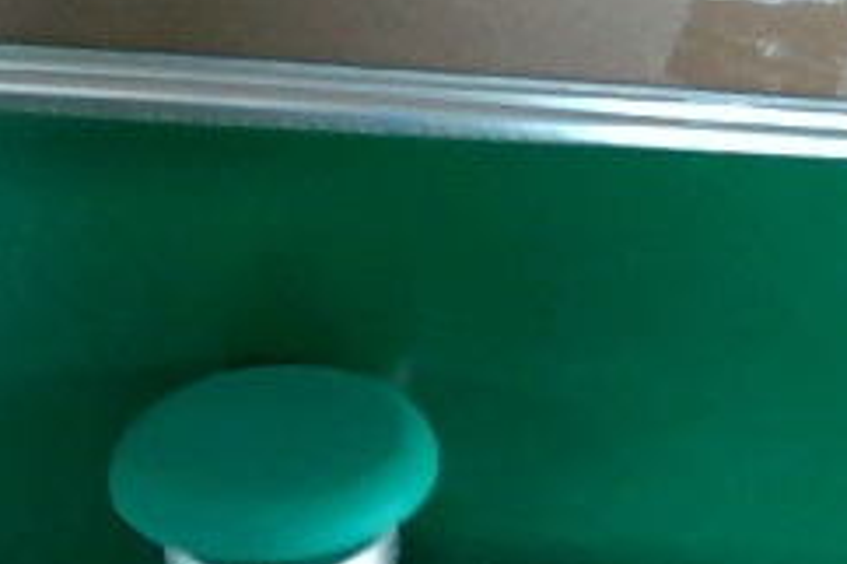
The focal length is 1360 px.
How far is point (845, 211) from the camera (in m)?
0.167
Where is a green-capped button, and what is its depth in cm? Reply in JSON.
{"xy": [260, 467], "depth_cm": 16.4}
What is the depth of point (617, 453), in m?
0.179
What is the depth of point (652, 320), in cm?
17.2
